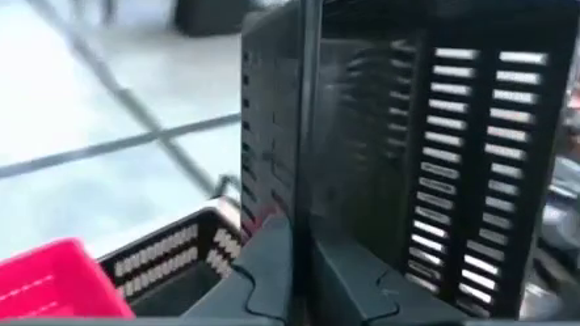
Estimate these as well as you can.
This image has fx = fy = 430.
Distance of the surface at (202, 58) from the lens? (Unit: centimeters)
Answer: 295.1
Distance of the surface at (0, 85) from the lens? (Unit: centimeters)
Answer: 208.5
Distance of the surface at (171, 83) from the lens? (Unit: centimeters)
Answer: 257.2
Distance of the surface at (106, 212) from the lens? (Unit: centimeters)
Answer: 162.7
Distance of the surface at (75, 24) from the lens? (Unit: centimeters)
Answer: 284.6
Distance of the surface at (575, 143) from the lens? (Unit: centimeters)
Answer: 131.2
